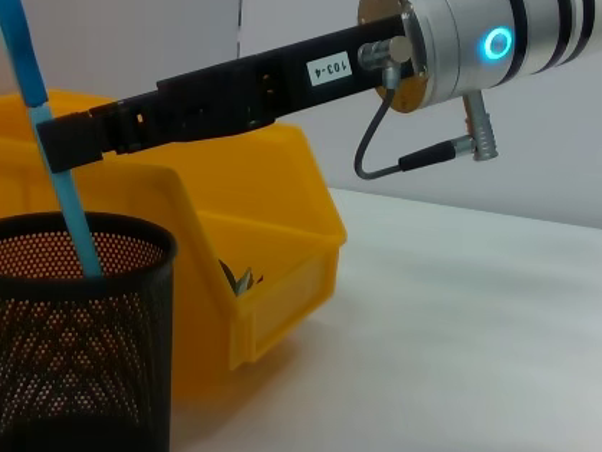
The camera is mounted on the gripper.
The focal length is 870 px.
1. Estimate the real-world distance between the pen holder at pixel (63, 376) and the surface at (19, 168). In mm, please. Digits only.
145
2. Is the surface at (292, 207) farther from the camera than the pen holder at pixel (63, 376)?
yes
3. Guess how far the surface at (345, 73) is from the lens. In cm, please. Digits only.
32.8
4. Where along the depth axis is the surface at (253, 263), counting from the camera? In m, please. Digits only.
0.520
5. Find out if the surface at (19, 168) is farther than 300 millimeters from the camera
yes
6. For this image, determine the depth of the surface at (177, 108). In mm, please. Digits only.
320
